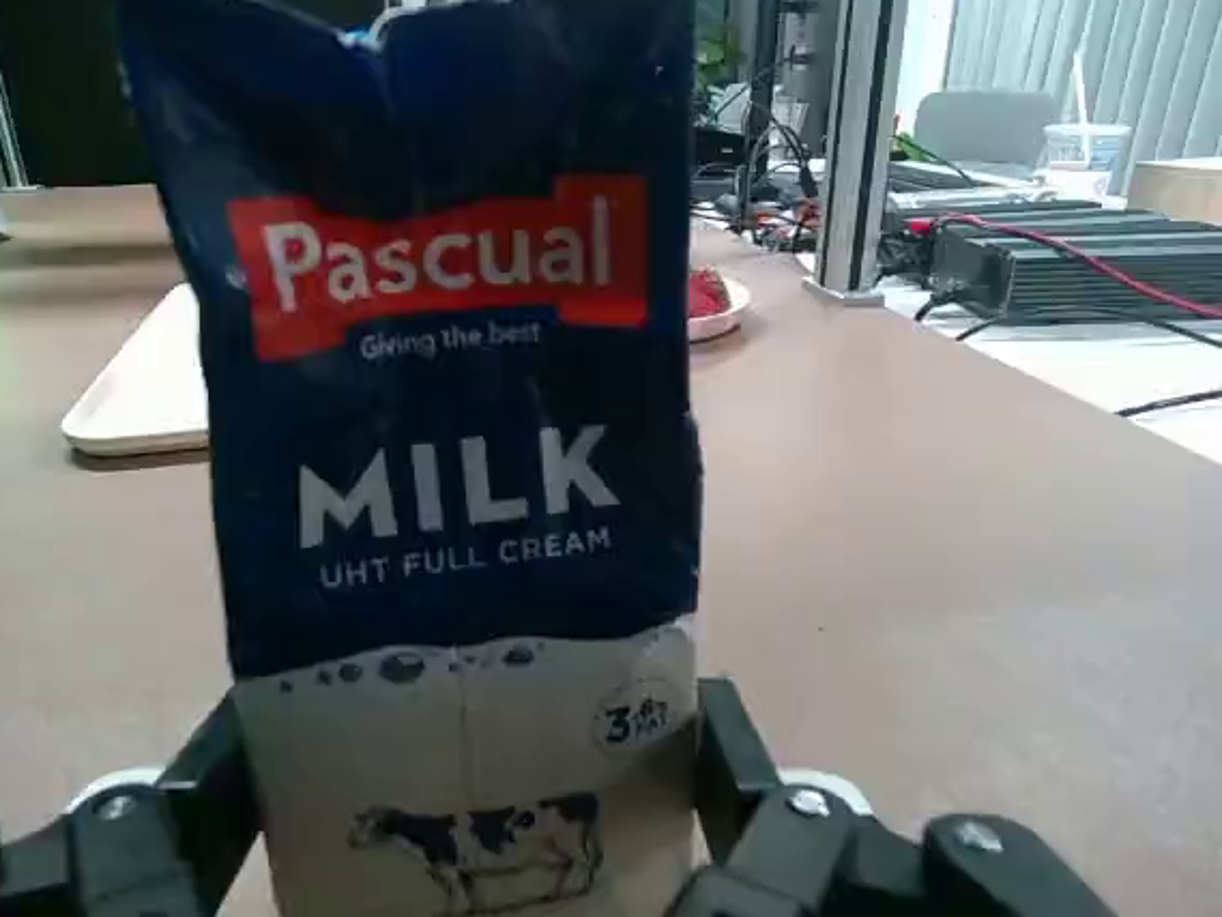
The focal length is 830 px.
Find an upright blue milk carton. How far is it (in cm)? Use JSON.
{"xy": [462, 424], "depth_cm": 10.7}
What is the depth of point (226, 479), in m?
0.106
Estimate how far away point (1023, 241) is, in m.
0.673
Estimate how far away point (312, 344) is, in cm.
10.1
